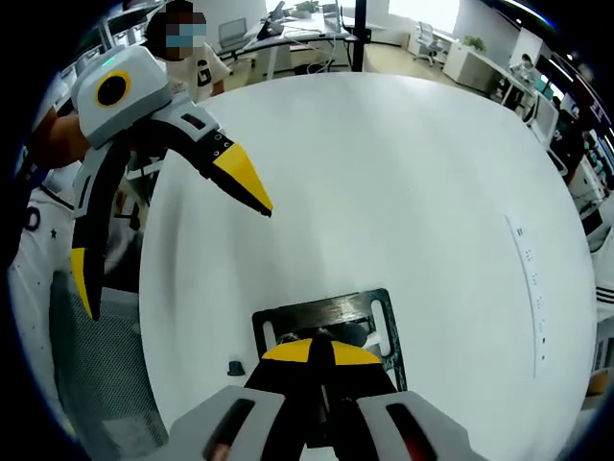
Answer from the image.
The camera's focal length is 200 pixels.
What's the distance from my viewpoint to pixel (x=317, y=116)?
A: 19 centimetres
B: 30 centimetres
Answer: B
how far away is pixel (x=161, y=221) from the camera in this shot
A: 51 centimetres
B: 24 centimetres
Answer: B
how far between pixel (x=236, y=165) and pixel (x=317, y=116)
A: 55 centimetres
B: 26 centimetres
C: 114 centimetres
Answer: B
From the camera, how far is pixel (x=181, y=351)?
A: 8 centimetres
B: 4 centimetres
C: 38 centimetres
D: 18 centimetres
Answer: D
